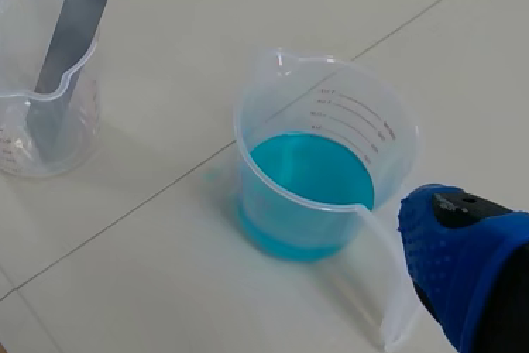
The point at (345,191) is 0.02 m above the table.
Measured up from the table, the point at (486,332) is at 0.21 m.
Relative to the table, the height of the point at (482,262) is 0.22 m.
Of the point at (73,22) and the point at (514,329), the point at (514,329) is higher.
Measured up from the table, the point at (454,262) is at 0.21 m.
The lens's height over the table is 0.30 m.
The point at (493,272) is 0.22 m above the table.
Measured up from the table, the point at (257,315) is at 0.00 m.
